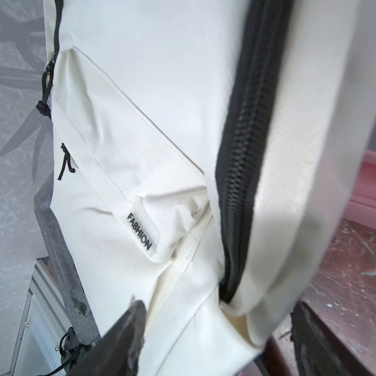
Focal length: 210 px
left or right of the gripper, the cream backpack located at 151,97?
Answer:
For the cream backpack located at 151,97, it's left.
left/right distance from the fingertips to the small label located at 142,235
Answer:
Roughly 0.055 metres left.
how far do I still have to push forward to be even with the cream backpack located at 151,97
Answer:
Approximately 0.082 metres.
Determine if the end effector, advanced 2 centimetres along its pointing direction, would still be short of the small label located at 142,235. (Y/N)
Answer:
Y
